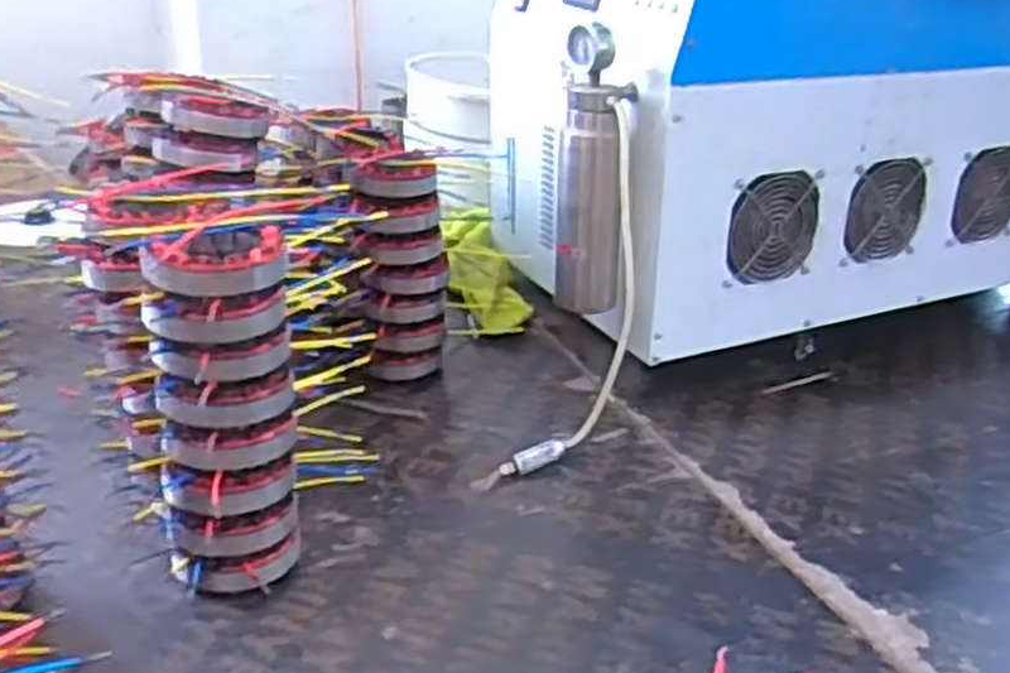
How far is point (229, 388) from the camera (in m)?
0.649
